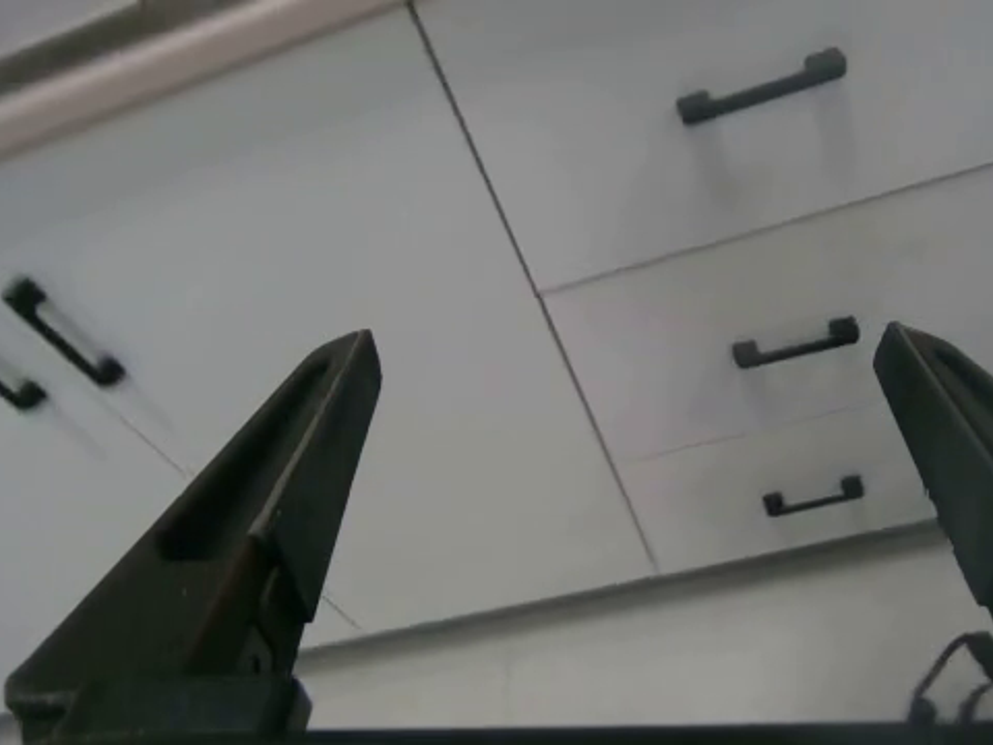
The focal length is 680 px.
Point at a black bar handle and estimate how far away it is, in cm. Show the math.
Position in the image: (700, 106)
Endpoints: (678, 114), (845, 60)
Size in the image = √((845 - 678)² + (114 - 60)²) = 176 px
Actual size ≈ 10.1 cm
Distance = focal length · actual size / size in the image = 680 · 10.1 / 176 = 39.0 cm
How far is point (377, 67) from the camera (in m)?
0.385
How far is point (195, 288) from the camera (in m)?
0.478
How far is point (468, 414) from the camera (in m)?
0.588
